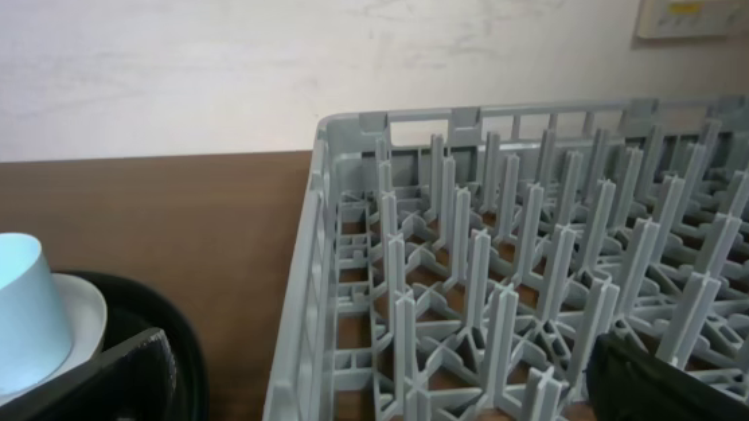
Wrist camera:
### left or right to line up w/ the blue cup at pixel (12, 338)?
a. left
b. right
a. left

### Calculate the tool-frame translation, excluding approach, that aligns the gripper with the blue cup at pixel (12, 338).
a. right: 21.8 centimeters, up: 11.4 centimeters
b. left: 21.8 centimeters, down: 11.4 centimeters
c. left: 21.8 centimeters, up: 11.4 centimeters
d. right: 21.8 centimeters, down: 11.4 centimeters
b. left: 21.8 centimeters, down: 11.4 centimeters

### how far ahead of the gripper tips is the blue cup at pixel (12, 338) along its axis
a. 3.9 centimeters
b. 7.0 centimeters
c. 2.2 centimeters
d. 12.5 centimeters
d. 12.5 centimeters

